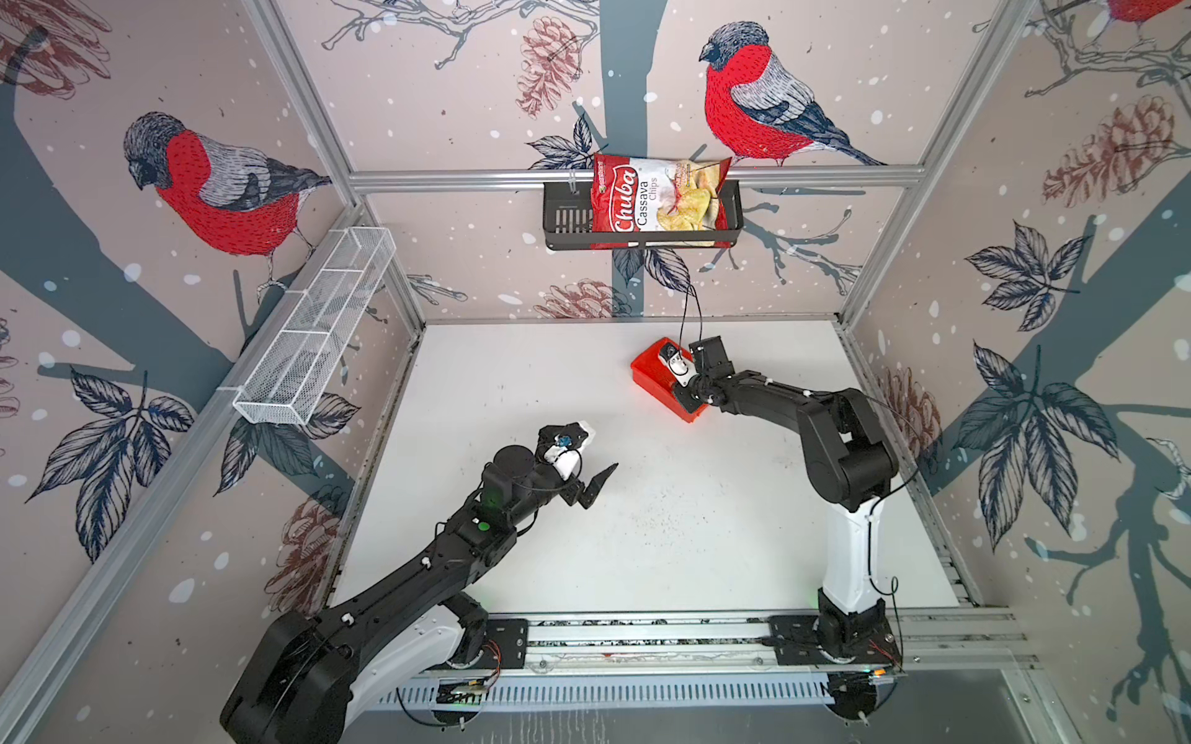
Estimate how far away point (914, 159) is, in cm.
93.8
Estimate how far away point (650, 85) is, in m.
0.850
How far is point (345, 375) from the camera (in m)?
0.966
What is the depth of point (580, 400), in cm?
107.2
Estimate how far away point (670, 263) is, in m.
1.159
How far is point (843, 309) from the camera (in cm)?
124.5
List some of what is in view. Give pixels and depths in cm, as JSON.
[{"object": "red cassava chips bag", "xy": [631, 193], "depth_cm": 88.9}, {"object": "white wire mesh shelf", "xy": [286, 385], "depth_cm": 70.7}]
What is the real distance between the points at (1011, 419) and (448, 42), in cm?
116.3
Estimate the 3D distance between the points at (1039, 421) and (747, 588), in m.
0.541
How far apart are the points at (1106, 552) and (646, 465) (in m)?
0.690
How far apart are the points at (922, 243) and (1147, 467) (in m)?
0.587
